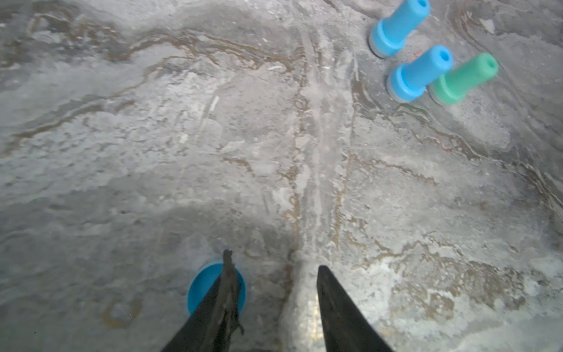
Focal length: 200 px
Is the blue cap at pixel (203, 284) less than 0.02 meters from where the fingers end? No.
